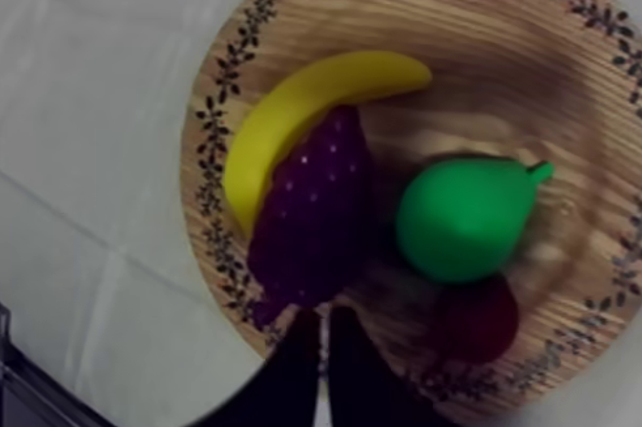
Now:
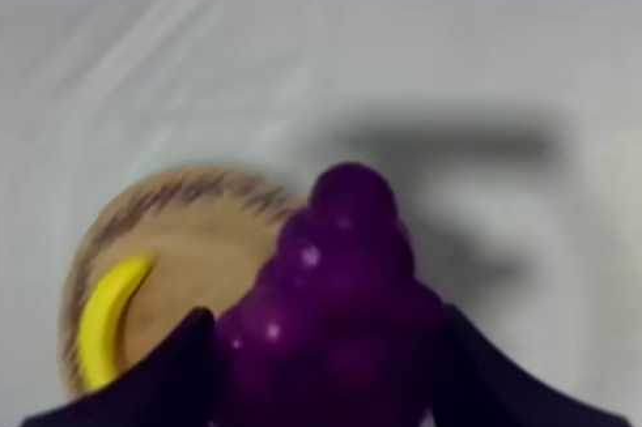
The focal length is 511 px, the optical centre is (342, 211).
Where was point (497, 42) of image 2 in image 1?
out of view
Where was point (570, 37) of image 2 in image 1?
out of view
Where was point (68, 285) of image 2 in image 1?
[231, 24]
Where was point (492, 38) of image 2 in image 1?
out of view
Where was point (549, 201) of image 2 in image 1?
out of view
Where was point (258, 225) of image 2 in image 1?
[554, 14]
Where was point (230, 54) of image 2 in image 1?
out of view
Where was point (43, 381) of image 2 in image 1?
[137, 154]
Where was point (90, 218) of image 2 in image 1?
out of view
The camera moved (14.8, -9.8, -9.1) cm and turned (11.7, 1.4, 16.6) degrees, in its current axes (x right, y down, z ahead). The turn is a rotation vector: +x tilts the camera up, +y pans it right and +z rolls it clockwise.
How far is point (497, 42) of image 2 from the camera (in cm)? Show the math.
Same point in image 1: out of view, so can't triangulate
Depth ≈ 35.4 cm
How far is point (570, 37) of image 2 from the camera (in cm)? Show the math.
Same point in image 1: out of view, so can't triangulate
Depth ≈ 34.2 cm
